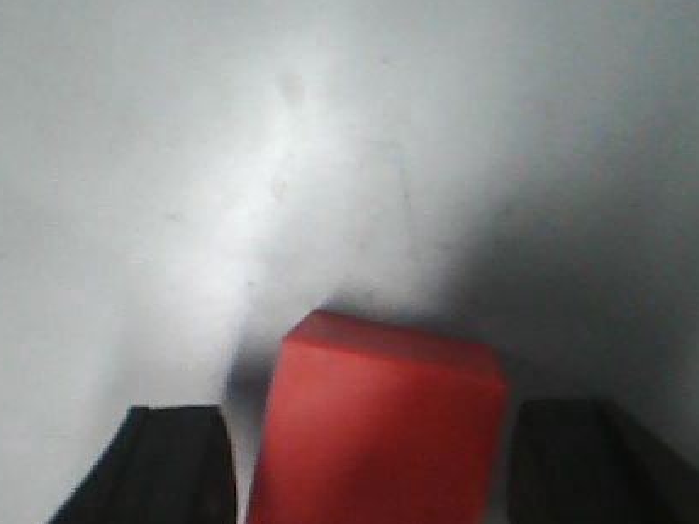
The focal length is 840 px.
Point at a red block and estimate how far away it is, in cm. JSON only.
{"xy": [384, 414], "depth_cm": 12.4}
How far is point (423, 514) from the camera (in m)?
0.124
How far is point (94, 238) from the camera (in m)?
0.170
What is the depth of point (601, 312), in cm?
15.8
